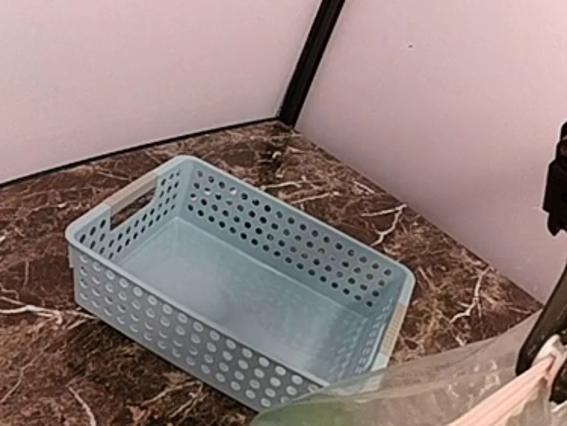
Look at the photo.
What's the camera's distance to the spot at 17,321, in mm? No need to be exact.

430mm

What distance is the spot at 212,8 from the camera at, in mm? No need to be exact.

727mm

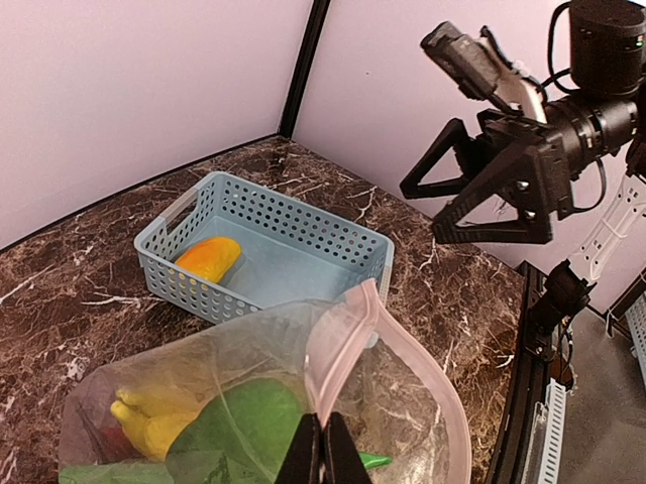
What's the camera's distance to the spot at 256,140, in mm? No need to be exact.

848mm

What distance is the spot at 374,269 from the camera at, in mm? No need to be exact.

500mm

